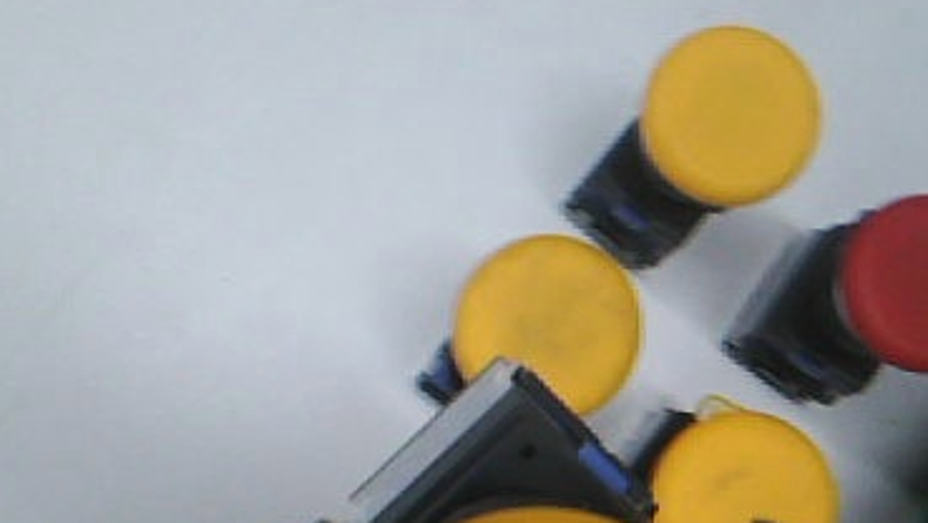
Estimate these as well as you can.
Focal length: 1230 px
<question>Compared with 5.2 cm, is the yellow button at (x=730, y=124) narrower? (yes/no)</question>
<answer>Yes</answer>
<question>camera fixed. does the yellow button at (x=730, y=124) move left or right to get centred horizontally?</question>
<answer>Left</answer>
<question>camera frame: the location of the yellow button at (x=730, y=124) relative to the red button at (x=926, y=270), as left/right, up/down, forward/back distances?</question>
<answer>4.1 cm to the left, 3.0 cm up, 0.3 cm back</answer>
